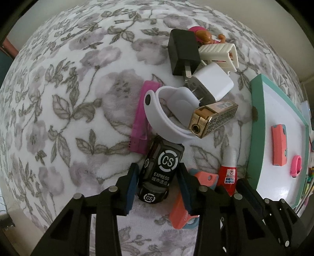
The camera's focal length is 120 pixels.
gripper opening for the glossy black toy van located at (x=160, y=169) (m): 0.03
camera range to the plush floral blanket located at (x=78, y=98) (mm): 128
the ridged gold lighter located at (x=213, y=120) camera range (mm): 87
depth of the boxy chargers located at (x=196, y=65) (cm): 11
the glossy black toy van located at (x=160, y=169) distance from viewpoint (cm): 10
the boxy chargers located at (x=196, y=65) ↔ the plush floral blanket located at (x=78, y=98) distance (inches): 6
